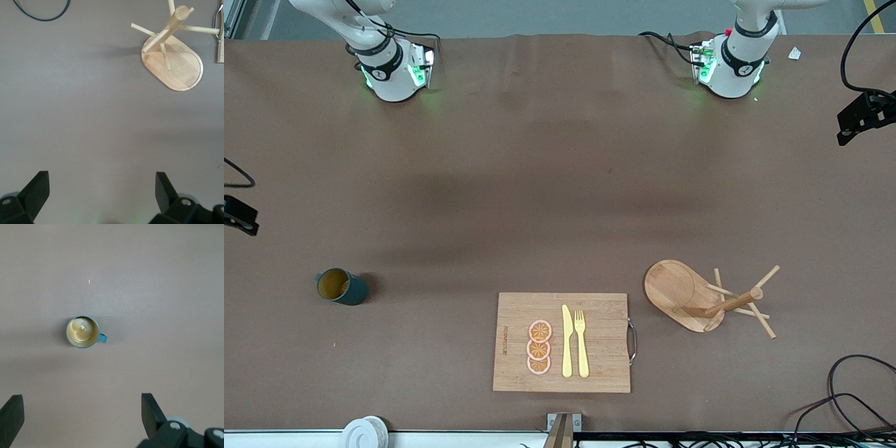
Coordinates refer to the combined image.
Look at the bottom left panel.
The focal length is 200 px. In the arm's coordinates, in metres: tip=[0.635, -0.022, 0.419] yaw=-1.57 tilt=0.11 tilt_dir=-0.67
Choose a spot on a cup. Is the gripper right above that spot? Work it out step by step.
Cup: at (83, 331)
Where the gripper would land: (81, 340)
Gap right in the picture ≈ 0.004 m
Gap up in the picture ≈ 0.026 m
Picture right, in the arm's axes = (cos(yaw), sin(yaw)) = (cos(-1.57), sin(-1.57)) = (0.001, -1.000)
Picture up, in the arm's axes = (-sin(yaw), cos(yaw)) = (1.000, 0.001)
Move = gap right · picture right + gap up · picture up = 0.004 · (0.001, -1.000) + 0.026 · (1.000, 0.001) = (0.026, -0.004) m
Target = tip + move = (0.635, -0.022) + (0.026, -0.004) = (0.661, -0.026) m
Length of the move = √(0.026² + (-0.004)²) = 0.026 m
Lined up (within 0.02 m)? 0.026 ≥ 0.02, so no
